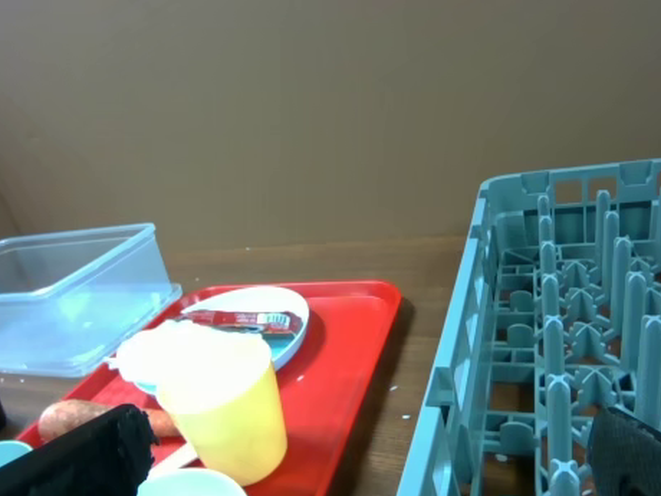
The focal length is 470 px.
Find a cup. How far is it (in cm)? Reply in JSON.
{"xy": [223, 407], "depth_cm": 28.0}
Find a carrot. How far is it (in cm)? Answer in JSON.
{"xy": [66, 414], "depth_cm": 38.5}
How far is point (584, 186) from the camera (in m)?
0.48
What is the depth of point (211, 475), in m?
0.28
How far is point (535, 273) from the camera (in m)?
0.47
